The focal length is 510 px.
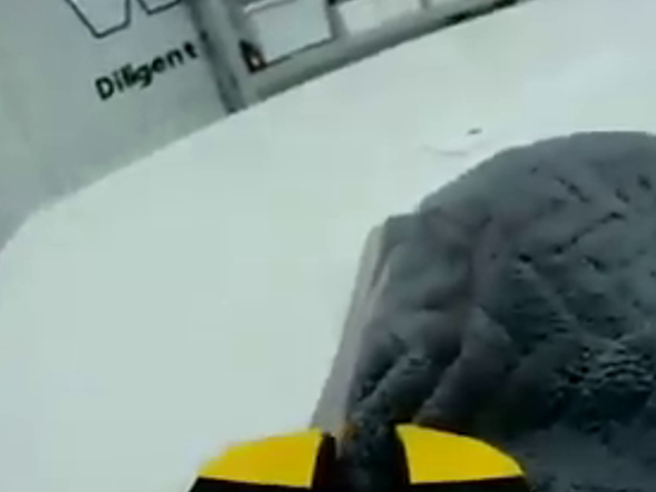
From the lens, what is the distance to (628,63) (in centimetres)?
38.0

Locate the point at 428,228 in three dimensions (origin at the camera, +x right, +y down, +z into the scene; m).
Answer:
(0.034, -0.006, 0.170)

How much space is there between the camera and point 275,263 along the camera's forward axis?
0.279 m

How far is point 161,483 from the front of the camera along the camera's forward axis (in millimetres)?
158

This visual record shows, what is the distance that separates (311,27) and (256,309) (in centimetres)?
212.6

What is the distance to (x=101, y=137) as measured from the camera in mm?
2226

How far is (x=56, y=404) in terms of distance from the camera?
0.729ft

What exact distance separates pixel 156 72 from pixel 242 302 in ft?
7.557

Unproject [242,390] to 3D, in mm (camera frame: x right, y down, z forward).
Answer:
(-34, 57, 192)

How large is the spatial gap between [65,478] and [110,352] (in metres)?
0.091

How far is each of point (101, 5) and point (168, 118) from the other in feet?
2.158

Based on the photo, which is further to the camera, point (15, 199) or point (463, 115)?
point (15, 199)

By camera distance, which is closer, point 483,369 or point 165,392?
point 483,369

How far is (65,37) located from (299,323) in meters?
2.400

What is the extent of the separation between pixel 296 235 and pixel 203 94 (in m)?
2.272

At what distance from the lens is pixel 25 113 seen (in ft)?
6.678

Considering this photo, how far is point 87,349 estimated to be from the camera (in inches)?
10.42

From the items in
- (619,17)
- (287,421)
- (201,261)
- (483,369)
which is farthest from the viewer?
(619,17)

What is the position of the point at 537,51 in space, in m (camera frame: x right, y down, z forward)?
(0.245, -0.224, 0.524)

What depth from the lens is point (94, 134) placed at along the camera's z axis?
2.205 m

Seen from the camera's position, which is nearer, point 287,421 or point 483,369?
point 483,369

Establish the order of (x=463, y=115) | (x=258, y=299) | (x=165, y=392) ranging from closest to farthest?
(x=165, y=392), (x=258, y=299), (x=463, y=115)

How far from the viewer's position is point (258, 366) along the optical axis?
202 millimetres
